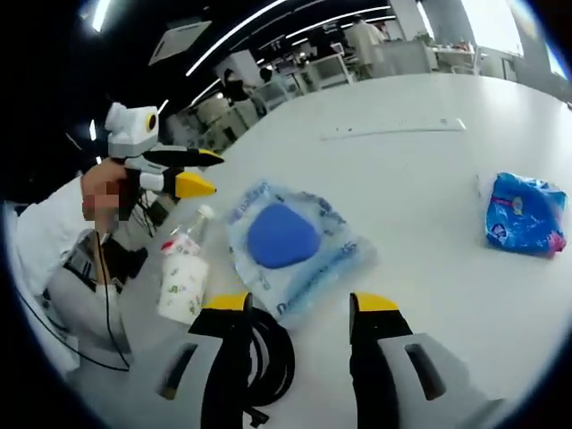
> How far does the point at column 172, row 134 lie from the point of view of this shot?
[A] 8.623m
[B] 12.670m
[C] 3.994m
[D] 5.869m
[C]
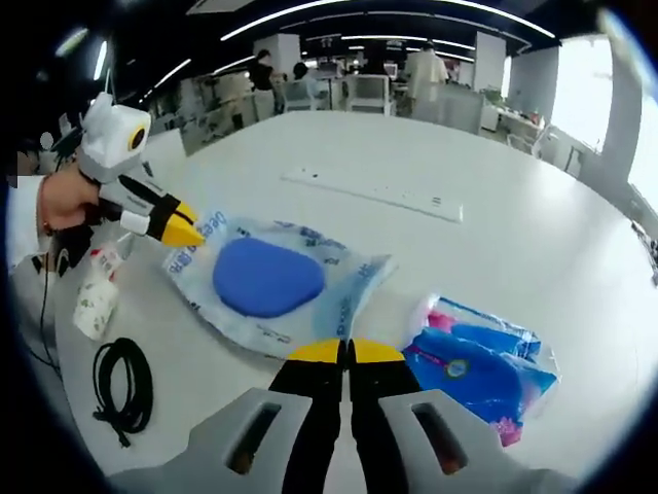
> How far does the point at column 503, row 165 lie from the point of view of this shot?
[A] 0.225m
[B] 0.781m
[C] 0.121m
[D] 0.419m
[D]
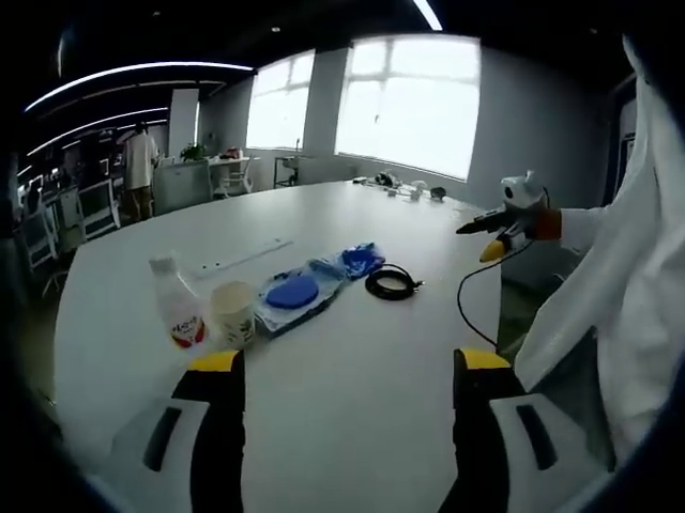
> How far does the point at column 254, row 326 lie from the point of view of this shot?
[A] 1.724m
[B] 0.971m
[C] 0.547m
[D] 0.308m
[D]
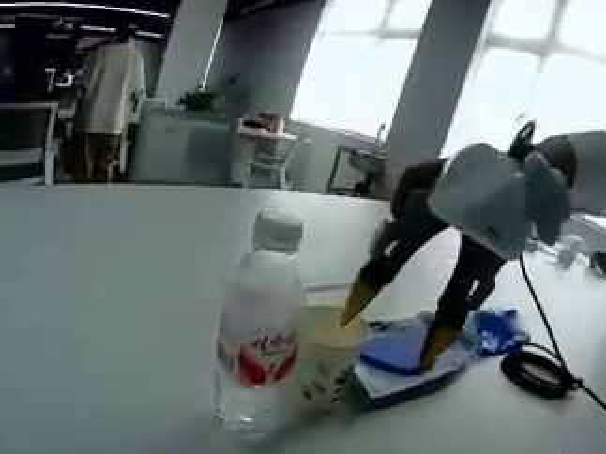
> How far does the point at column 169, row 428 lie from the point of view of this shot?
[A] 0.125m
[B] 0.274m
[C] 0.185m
[B]
